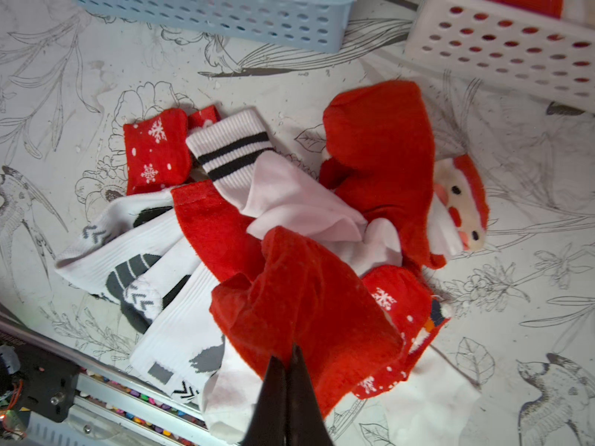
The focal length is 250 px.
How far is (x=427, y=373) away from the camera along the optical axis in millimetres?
253

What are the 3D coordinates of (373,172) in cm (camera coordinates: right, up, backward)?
(6.0, 3.8, -20.3)

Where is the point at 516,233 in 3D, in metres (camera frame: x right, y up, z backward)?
(0.198, -0.009, -0.239)

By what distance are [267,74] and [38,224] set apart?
31.3 centimetres

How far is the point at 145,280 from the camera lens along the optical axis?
8.84 inches

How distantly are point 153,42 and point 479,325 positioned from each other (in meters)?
0.418

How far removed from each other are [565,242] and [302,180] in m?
0.242

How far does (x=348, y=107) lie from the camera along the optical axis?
22.8 centimetres

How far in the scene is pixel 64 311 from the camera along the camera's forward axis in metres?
0.291

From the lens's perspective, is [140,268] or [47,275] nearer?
[140,268]

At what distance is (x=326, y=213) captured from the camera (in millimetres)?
188

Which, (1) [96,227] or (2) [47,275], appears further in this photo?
(2) [47,275]

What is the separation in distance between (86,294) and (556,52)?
46.6cm

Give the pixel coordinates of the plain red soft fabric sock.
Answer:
(304, 300)

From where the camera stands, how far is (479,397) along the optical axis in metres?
0.257

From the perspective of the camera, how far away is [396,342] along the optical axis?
103mm

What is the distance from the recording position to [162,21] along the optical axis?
9.27 inches

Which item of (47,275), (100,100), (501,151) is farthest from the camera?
(47,275)
